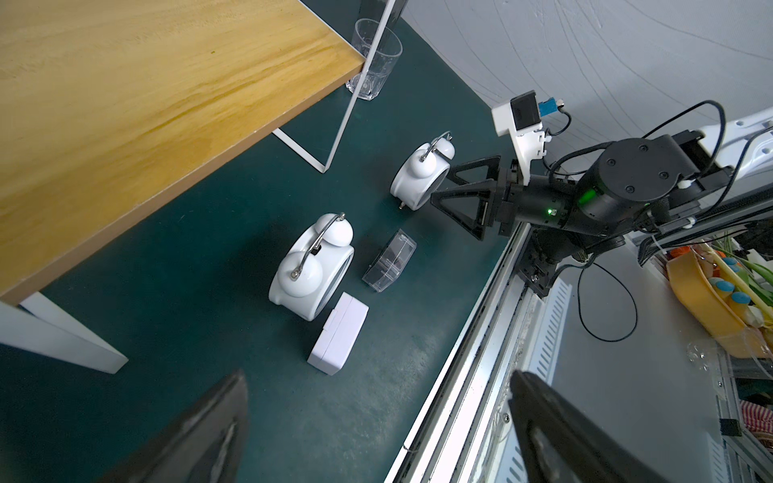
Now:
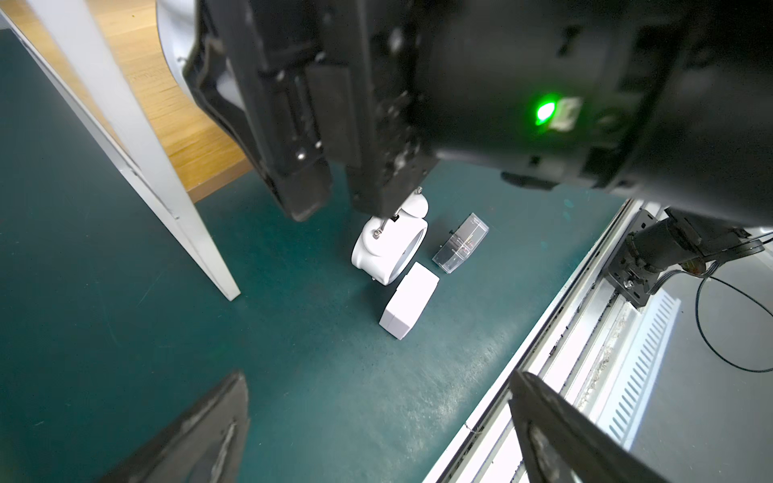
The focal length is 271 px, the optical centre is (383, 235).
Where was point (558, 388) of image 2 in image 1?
[483, 387]
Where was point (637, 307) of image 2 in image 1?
[541, 297]
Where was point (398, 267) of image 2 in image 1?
[324, 299]
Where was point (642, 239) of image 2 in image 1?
[543, 236]
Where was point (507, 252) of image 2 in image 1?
[434, 261]
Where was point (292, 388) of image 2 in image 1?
hidden
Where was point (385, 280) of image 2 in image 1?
[311, 316]
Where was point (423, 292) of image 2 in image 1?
[354, 325]
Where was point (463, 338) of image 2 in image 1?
[396, 357]
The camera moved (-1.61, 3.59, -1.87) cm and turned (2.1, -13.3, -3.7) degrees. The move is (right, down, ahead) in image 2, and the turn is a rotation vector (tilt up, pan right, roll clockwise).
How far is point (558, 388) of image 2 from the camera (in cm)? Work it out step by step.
In image 1: (483, 387)
Lens distortion: small, but non-square pixels can throw off triangulation
Estimated depth ≈ 32.7 cm
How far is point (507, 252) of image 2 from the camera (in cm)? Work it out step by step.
In image 1: (434, 261)
Lens distortion: small
With the camera's turn undone = (434, 261) rotated by (-2.1, 13.3, 3.7) degrees = (501, 279)
Parallax in y = 279 - 252 = 27 px
Pixels from centre = 279 - 235 = 44 px
Depth = (focal length * move down - pixels from centre * move ahead) / parallax = (271 * 3.59 - 44 * (-1.87)) / 27 = (972.89 - (-82.28)) / 27 = 1055.17 / 27 = 39.1 cm
